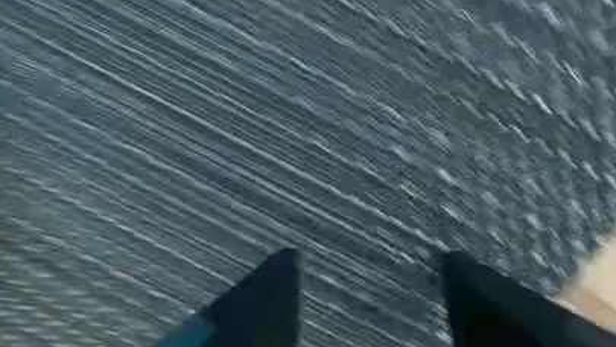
Point 136,160 is at a depth of 12 cm.
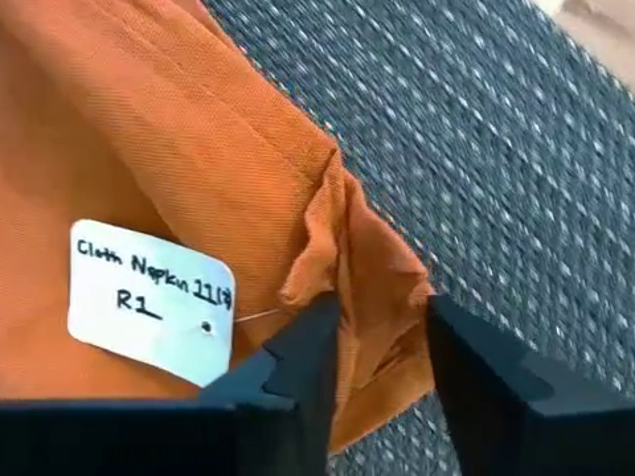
Point 535,143 is at a depth of 11 cm.
